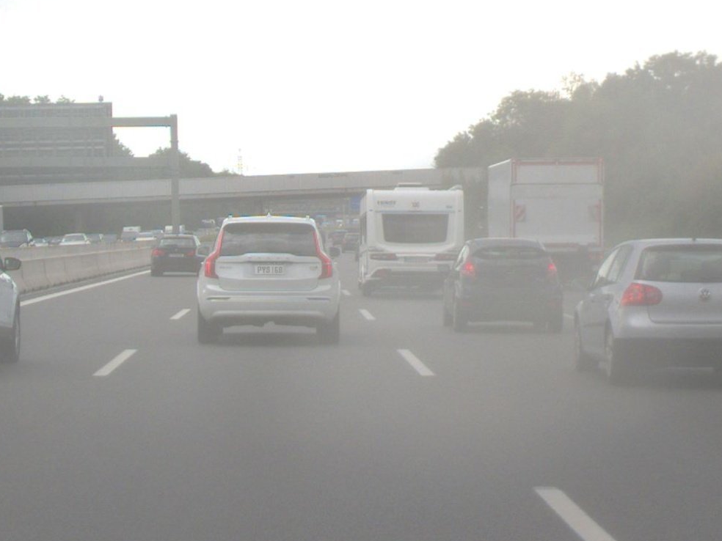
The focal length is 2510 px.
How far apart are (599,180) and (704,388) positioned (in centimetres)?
4350

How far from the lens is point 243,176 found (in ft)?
106

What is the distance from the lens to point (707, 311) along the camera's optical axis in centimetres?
2365

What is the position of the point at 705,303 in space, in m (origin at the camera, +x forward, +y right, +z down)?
(23.61, 3.22, 0.31)

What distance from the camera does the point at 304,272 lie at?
32.0 meters

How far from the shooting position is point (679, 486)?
15163 mm

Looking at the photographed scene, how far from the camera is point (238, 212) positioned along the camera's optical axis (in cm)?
3225

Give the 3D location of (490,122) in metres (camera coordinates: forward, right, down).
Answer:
(66.90, 3.45, -3.90)

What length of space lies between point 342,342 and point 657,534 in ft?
63.5

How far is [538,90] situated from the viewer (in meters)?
66.9

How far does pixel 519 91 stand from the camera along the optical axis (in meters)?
66.8

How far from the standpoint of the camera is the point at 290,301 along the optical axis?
32181mm

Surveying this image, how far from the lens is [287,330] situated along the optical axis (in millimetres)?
32225

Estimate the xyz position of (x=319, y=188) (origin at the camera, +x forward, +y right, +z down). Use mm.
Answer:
(32267, -535, -1041)
